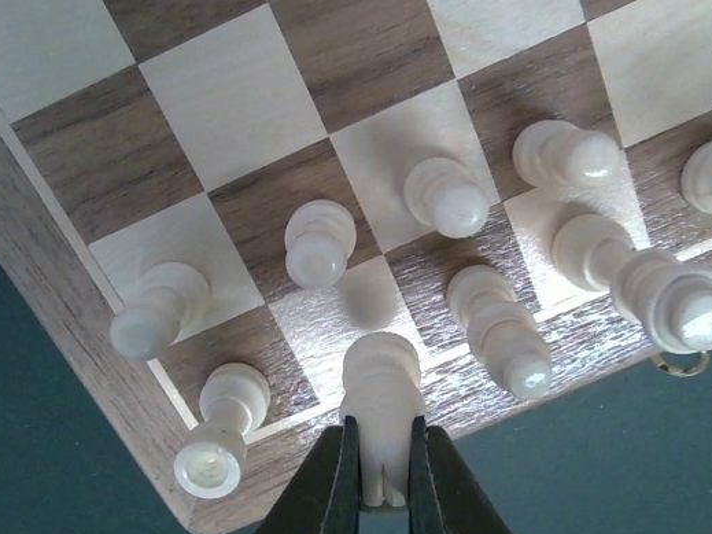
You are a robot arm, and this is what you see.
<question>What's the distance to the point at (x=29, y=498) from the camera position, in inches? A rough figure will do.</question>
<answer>7in, roughly.</answer>
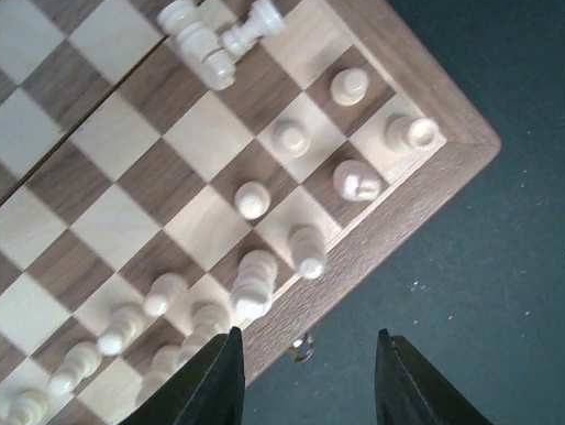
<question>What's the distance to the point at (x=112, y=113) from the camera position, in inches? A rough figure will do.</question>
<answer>8in, roughly.</answer>
